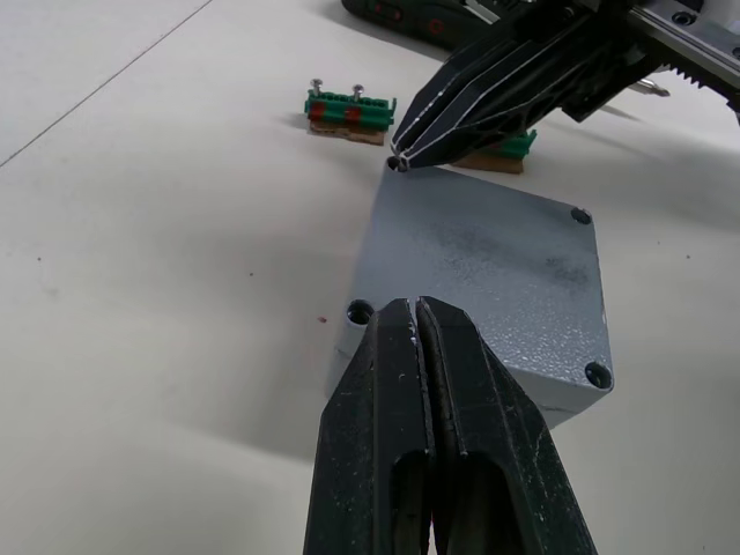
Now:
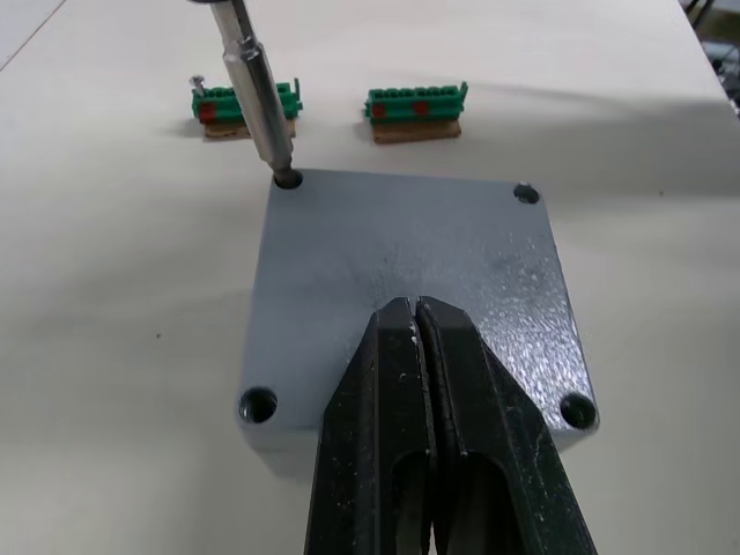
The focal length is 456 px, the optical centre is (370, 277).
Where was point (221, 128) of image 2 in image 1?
[323, 126]
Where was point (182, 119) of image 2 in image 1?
[293, 113]
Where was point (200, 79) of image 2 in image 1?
[319, 82]
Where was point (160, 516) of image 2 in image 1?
[239, 406]
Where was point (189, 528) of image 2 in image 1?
[261, 420]
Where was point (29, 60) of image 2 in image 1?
[177, 43]
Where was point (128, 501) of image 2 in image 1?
[216, 389]
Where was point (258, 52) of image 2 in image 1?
moved
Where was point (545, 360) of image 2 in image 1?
[576, 334]
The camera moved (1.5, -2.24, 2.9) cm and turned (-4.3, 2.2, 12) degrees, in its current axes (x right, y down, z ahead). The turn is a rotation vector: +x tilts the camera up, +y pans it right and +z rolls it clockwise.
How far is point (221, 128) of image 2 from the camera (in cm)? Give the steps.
In image 1: (323, 126)
Lens distortion: small
Without the rotation = (323, 126) rotated by (4.3, -2.2, -12) degrees = (269, 102)
Shift in x = 269 - 221 = 48 px
Pixels from centre = 269 - 370 = -101 px
Depth = (focal length * move right - pixels from centre * move ahead) / shift = (456 * 1.5 - (-101) * 2.9) / 48 = (684 - (-292.9)) / 48 = 976.9 / 48 = 20.4 cm
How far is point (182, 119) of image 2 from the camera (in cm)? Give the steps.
In image 1: (293, 113)
Lens distortion: small
Without the rotation = (293, 113) rotated by (4.3, -2.2, -12) degrees = (235, 94)
Shift in x = 235 - 182 = 53 px
Pixels from centre = 235 - 370 = -135 px
Depth = (focal length * move right - pixels from centre * move ahead) / shift = (456 * 1.5 - (-135) * 2.9) / 53 = (684 - (-391.5)) / 53 = 1075.5 / 53 = 20.3 cm
